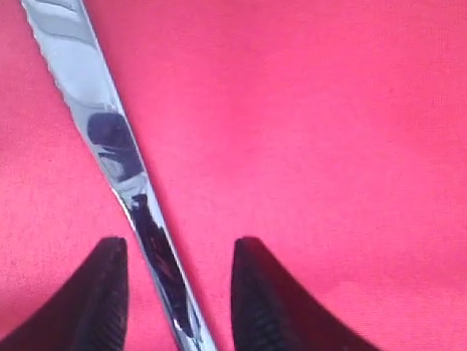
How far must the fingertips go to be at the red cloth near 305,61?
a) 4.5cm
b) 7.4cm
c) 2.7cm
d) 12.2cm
b)
